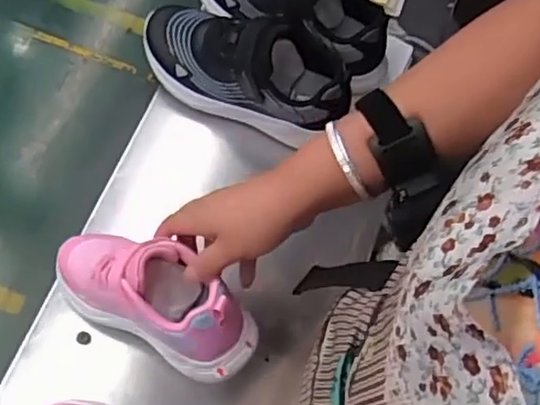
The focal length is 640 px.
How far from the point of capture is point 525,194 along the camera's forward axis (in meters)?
0.229

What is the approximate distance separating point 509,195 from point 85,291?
39.3cm

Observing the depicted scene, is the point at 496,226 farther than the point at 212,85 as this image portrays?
No

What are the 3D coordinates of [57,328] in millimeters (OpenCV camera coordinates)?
(-195, 115, 567)

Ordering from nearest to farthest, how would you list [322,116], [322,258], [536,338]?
1. [536,338]
2. [322,116]
3. [322,258]

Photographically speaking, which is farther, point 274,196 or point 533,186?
point 274,196

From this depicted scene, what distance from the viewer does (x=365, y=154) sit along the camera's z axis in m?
0.429

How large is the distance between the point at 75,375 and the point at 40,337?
0.047 meters

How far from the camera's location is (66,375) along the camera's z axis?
0.547 m

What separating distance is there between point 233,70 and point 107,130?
0.149 metres

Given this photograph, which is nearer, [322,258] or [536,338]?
[536,338]

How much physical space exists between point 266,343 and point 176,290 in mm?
235

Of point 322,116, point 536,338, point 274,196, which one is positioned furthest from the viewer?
point 322,116

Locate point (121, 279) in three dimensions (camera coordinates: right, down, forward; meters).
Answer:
(-0.114, 0.058, 0.478)

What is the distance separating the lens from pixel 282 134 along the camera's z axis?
0.644 metres

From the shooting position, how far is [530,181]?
231 millimetres

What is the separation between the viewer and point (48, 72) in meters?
0.698

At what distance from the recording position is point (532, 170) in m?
0.235

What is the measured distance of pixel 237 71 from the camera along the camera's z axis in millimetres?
616

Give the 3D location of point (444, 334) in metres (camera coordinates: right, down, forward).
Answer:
(0.056, 0.044, 0.220)

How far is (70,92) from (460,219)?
55.5 centimetres

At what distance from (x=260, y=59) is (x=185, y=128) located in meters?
0.120

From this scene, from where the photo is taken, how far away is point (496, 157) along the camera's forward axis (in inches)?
9.87
